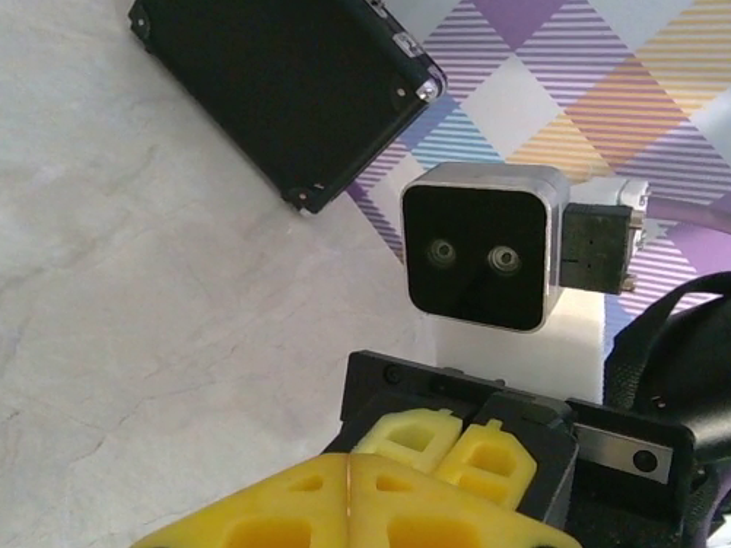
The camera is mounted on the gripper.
Question: I'd like the distance from the camera to the spot at (549, 204).
Answer: approx. 14.2 cm

Question: Along the viewing direction, how far away is the spot at (679, 80)?
Answer: approx. 59.0 cm

Question: Farther one, the spot at (310, 91) or the spot at (591, 500)?
Answer: the spot at (310, 91)

Question: depth of the spot at (454, 535)
Answer: approx. 7.1 cm

